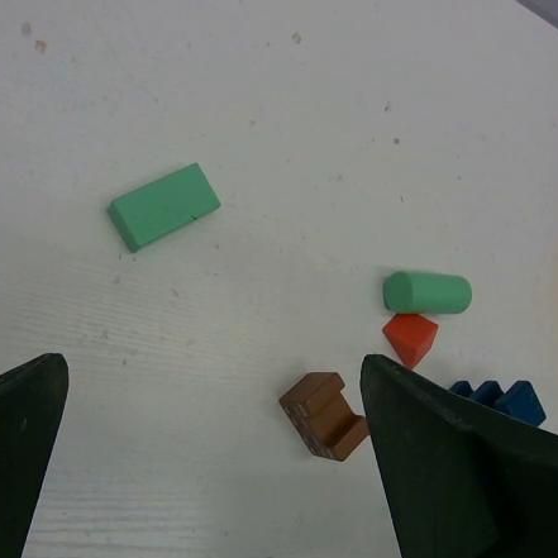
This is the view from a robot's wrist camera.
After rotating this photo by 180 degrees, is the brown block at (314, 391) to the left or right of the rounded green block at (410, 291)? Right
To push the red block at (410, 334) away from the brown block at (314, 391), should I put my hand on the left or right side of the red block at (410, 334), as seen from the camera? Left
Is the left half of the image free of the rounded green block at (410, 291)? Yes
If a hand at the photo's centre reaches for the red block at (410, 334), does it go right or left? Right
